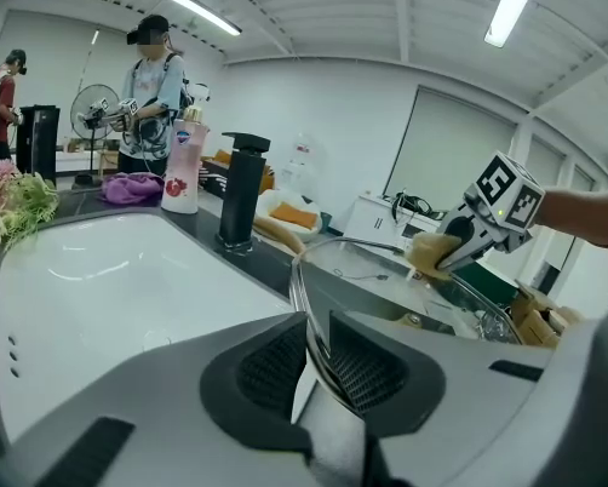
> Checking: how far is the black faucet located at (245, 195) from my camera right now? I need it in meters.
Approximately 0.261 m
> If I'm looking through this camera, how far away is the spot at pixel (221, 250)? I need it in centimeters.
Approximately 28.2 cm
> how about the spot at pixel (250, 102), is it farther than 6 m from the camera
No
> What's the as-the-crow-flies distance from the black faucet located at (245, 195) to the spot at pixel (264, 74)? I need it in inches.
Approximately 163.2 in
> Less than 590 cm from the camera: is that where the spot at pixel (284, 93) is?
Yes
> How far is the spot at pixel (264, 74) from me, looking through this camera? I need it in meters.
Approximately 2.706 m
